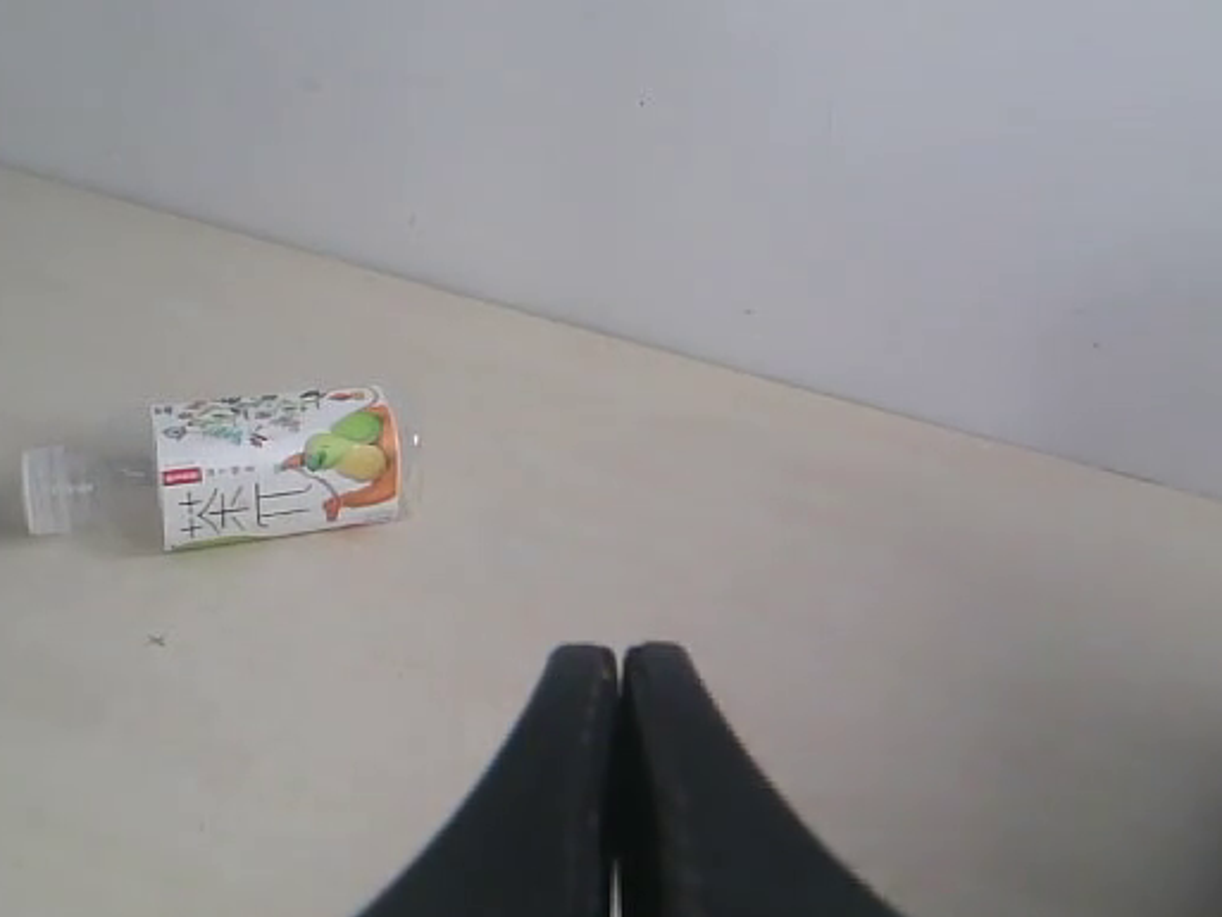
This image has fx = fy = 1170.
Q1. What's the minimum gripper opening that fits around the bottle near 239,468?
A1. 68mm

